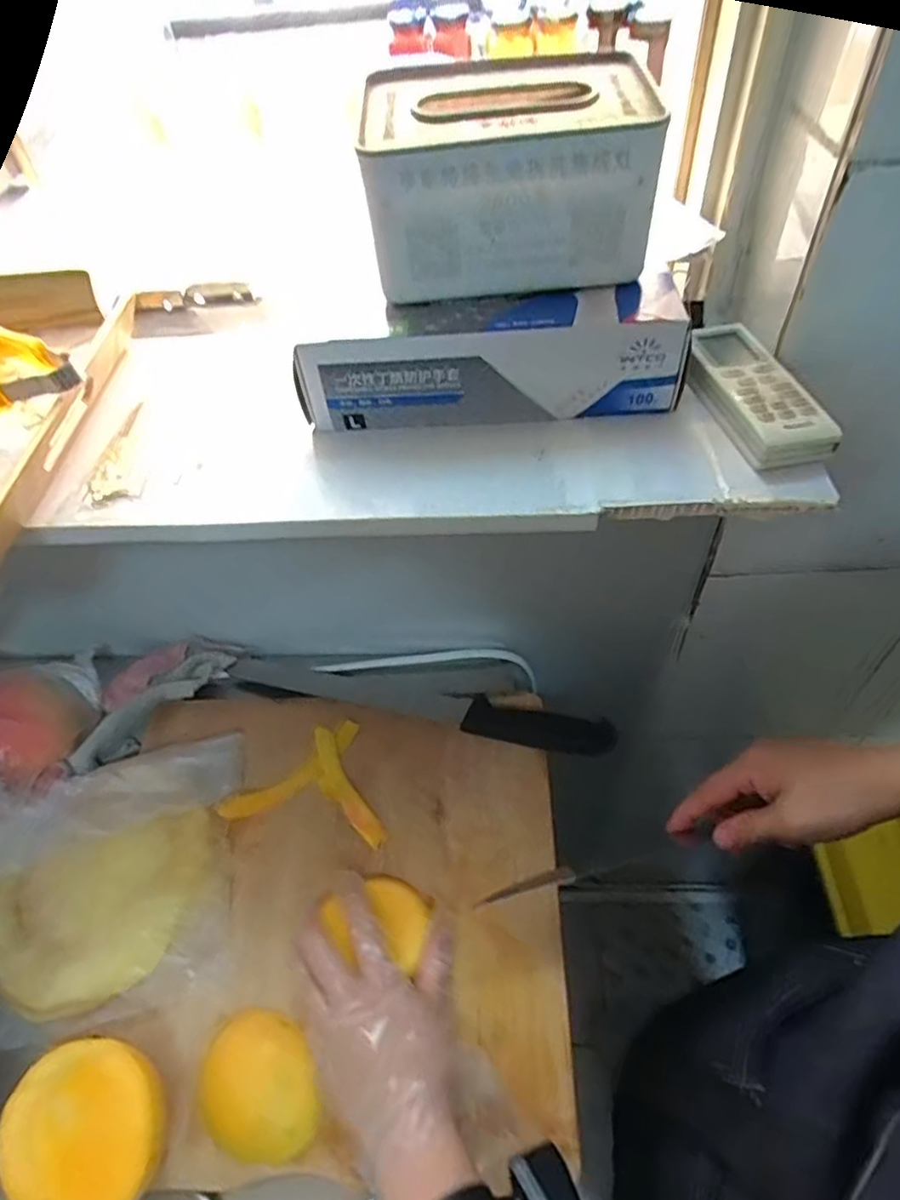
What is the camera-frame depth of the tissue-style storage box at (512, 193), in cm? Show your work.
Opposite edges: (355, 154), (663, 154)
Physical span across the line of sight ~ 17.9 cm
Apparent span = 663 - 355 = 308 px
Focal length ~ 660 px
Depth = focal length * physical span / apparent span = 660 * 17.9 / 308 = 38.4 cm
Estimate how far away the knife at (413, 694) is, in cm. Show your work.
Opposite edges: (241, 658), (616, 732)
Physical span across the line of sight ~ 33.9 cm
Apparent span = sqrt((616 - 241)**2 + (732 - 658)**2) = 382 px
Depth = focal length * physical span / apparent span = 660 * 33.9 / 382 = 58.6 cm
